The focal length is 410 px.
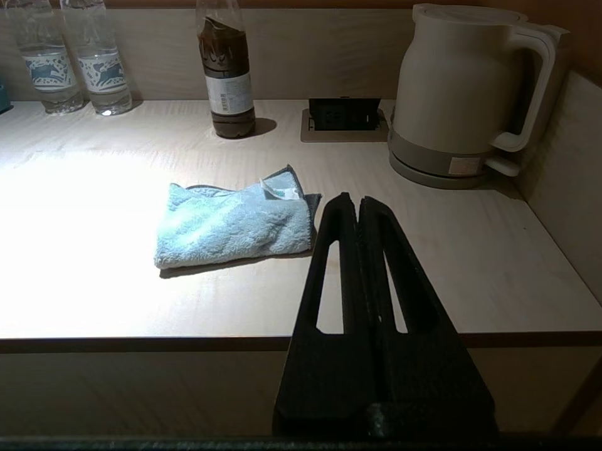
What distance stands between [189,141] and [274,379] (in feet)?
1.267

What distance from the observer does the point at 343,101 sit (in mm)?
631

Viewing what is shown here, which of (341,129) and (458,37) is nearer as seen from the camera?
(458,37)

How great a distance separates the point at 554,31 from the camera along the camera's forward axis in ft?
1.182

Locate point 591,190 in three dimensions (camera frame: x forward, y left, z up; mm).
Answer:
(353, -265, 32)

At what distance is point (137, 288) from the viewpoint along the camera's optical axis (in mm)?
383

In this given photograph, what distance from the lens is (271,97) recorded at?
73.9cm

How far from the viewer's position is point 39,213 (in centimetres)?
48.0

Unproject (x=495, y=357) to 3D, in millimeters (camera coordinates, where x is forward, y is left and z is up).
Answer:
(341, -168, -115)

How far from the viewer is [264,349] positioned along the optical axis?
13.50 inches

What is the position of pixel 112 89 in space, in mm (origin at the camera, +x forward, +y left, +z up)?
(679, 304, 220)

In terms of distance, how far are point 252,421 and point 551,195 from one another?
39.0cm

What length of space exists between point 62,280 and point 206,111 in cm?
40.2

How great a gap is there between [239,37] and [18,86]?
458mm

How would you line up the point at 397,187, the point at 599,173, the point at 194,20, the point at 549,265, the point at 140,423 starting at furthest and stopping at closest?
the point at 194,20 > the point at 397,187 > the point at 140,423 > the point at 549,265 > the point at 599,173

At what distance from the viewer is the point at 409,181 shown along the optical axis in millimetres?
510

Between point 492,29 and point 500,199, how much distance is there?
189mm

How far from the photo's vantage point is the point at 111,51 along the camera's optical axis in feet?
2.163

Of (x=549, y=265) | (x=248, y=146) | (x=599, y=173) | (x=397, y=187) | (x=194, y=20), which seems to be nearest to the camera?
(x=599, y=173)

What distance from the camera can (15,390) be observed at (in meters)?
0.387

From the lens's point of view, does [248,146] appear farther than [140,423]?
Yes

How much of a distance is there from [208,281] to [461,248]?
0.254 metres

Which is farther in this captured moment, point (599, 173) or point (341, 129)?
point (341, 129)
